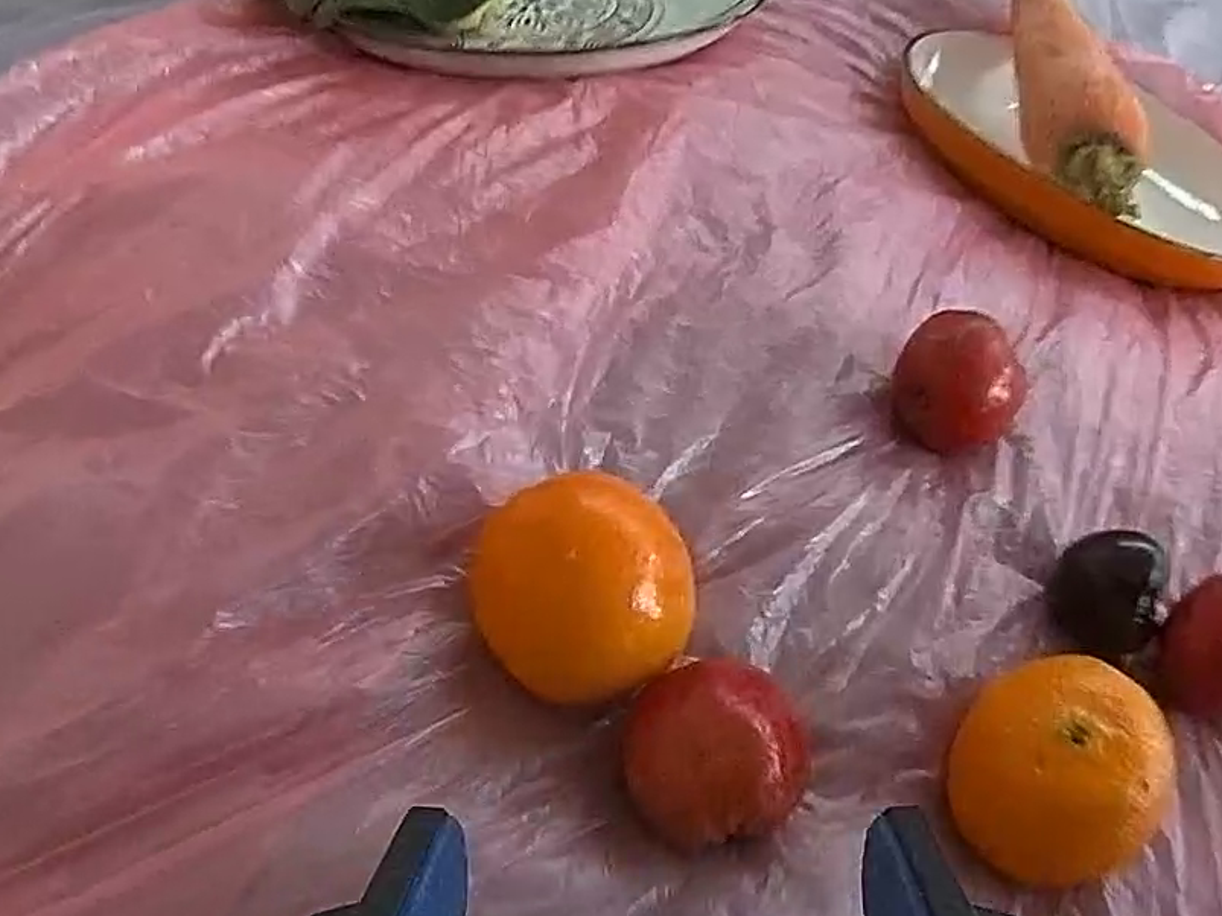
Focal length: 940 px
If the photo were cut along a vertical line running between the small red fruit at (959,382) and the big orange at (579,582), which piece would hold the small red fruit at (959,382), the right or left one?
Right.
From the viewpoint of someone facing the lens, which side is the small red fruit at (959,382) on when compared to the big orange at (579,582), left or right?
Left.
With y measured upward from the image's bottom edge, is the y of the big orange at (579,582) less than the y of the small red fruit at (959,382)?
Yes.
Does the orange-rimmed plate at (1204,232) come after or before the image centre in a left-to-right scan?
After.
If this photo were printed on thin paper and viewed from the printed side, on which side would the orange-rimmed plate at (1204,232) be: left or right?
Right.
